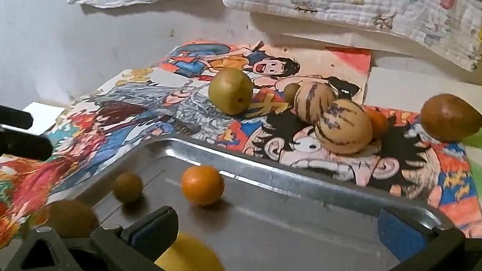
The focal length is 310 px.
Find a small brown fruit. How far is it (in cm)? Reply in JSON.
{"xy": [128, 187], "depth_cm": 23.8}
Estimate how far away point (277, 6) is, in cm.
46.6
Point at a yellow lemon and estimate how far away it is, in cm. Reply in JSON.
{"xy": [191, 263], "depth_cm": 14.3}
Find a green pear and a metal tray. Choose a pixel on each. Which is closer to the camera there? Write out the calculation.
Green pear: at (230, 90), depth ≈ 34.5 cm
Metal tray: at (315, 192), depth ≈ 24.9 cm
Compare the depths: 24.9 < 34.5
Answer: metal tray
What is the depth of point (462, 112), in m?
0.28
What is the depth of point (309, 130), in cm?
34.3
